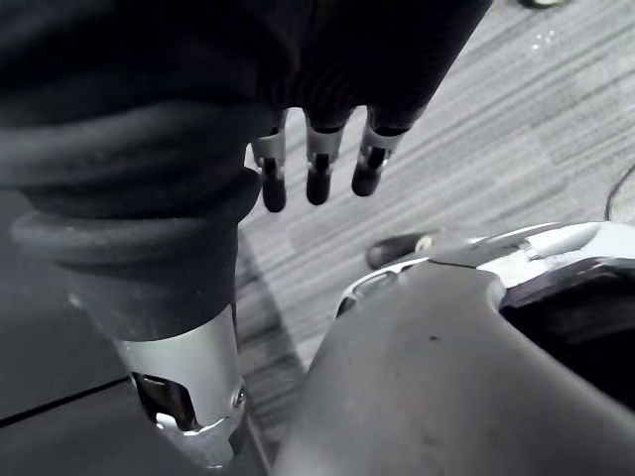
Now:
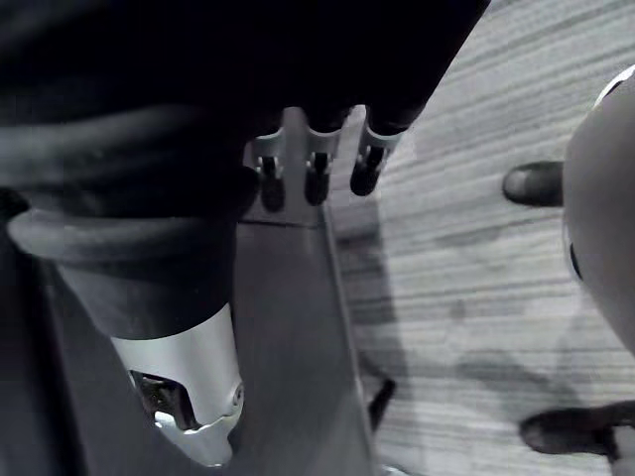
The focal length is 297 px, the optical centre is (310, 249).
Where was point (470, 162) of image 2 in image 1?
[338, 247]
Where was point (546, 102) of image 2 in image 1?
[377, 194]
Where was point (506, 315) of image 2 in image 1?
hidden
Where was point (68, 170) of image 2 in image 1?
on the gripper
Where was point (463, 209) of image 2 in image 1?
[344, 287]
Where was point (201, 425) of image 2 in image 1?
on the gripper
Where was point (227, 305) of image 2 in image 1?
on the gripper
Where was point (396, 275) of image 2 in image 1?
[306, 362]
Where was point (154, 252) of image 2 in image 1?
on the gripper
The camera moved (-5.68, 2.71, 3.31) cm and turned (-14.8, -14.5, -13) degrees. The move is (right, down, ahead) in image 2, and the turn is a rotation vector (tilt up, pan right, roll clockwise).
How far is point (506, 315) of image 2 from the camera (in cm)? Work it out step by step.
Same point in image 1: hidden, so can't triangulate
Estimated depth ≈ 48.9 cm
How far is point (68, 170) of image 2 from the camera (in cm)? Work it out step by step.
Same point in image 1: it moves with the camera, so can't triangulate
Estimated depth ≈ 4.2 cm
